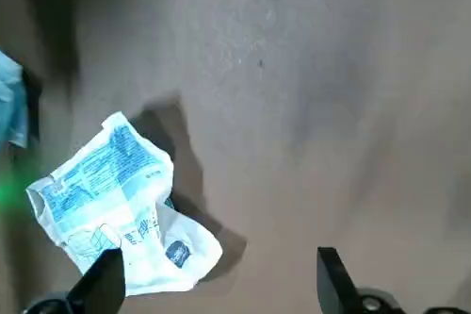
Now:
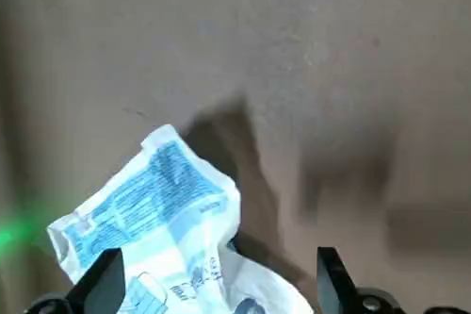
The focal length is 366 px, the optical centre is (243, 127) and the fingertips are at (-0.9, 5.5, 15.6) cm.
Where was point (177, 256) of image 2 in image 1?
[128, 210]
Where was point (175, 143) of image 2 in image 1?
[127, 126]
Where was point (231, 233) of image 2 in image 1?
[167, 193]
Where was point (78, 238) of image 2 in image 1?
[52, 197]
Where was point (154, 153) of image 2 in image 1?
[112, 132]
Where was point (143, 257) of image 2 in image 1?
[103, 212]
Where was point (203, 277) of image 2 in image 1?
[148, 226]
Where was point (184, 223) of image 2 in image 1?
[133, 185]
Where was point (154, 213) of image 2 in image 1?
[112, 177]
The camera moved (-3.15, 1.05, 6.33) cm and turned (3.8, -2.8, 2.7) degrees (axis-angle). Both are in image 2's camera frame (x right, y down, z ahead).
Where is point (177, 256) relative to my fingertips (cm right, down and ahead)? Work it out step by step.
Match in image 1: (128, 210)
Lens distortion: small
With the camera's turn undone = (128, 210) rotated by (-3.8, 2.8, -2.7) degrees = (150, 240)
Parallax in x = 150 - 177 = -27 px
Pixels from centre = 150 - 243 = -93 px
Depth = (focal length * move right - pixels from centre * move ahead) / parallax = (366 * (-3.15) - (-93) * 6.33) / (-27) = (-1152.9 - (-588.69)) / (-27) = -564.21 / (-27) = 20.9 cm
Right of the camera = (x - centre x) * depth / focal length = (177 - 243) * 20.9 / 366 = -3.8 cm
Down from the camera = (y - centre y) * depth / focal length = (256 - 127) * 20.9 / 366 = 7.4 cm
Offset = (right, down, depth) - fingertips = (-3.8, 7.4, 20.9) - (-0.9, 5.5, 15.6) = (-2.9, 1.9, 5.3) cm
If I closed now, would that point be between the fingertips? no
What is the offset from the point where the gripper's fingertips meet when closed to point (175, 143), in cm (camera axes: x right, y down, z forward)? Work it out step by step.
Match in image 1: (127, 126)
Lens distortion: small
With the camera's turn undone = (127, 126) rotated by (-3.8, 2.8, -2.7) degrees = (147, 155)
Parallax in x = 147 - 175 = -28 px
Pixels from centre = 147 - 243 = -96 px
Depth = (focal length * move right - pixels from centre * move ahead) / parallax = (366 * (-3.15) - (-96) * 6.33) / (-28) = (-1152.9 - (-607.68)) / (-28) = -545.22 / (-28) = 19.5 cm
Right of the camera = (x - centre x) * depth / focal length = (175 - 243) * 19.5 / 366 = -3.6 cm
Down from the camera = (y - centre y) * depth / focal length = (143 - 127) * 19.5 / 366 = 0.9 cm
Offset = (right, down, depth) - fingertips = (-3.6, 0.9, 19.5) - (-0.9, 5.5, 15.6) = (-2.7, -4.6, 3.9) cm
If I closed now, would that point be between the fingertips? no
